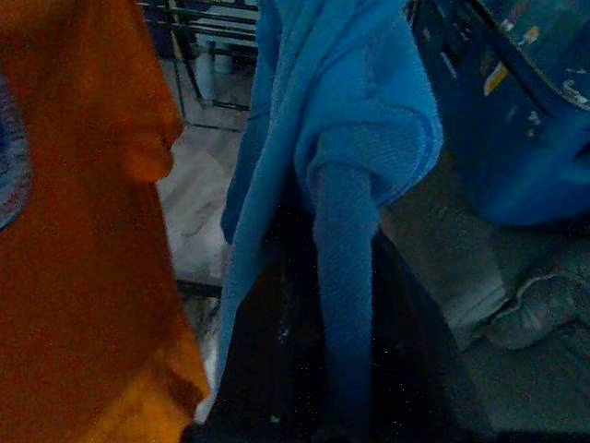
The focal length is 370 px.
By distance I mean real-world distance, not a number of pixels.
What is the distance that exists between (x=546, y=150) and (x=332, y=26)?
40.8cm

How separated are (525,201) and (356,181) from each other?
460 mm

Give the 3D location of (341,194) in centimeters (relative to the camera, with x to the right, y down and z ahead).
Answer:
(0.8, -0.4, 6.3)

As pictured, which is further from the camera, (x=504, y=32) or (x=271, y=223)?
(x=504, y=32)

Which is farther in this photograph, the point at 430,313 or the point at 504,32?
the point at 504,32

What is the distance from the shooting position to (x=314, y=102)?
0.074 m

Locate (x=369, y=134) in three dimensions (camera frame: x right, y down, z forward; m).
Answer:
(0.014, -0.015, 0.068)

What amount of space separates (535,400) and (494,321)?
0.097m

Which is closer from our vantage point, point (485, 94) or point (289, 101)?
point (289, 101)

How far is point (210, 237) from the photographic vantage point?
0.990m

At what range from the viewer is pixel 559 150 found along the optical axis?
1.257 ft

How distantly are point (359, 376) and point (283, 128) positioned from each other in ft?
0.161

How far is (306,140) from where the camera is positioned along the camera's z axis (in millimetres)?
73

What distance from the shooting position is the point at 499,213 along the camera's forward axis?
1.554 ft

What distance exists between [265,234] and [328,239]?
29mm

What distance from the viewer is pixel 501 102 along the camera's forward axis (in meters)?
0.451

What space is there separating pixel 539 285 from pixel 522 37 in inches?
11.13

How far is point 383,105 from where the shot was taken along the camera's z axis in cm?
7.0

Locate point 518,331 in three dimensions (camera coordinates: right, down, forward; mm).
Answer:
(283, 143, 470)

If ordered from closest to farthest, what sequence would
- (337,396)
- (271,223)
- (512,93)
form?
(337,396), (271,223), (512,93)

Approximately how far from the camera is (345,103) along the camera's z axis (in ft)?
0.231

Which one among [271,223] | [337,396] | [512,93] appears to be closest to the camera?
[337,396]

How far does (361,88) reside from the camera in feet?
0.235
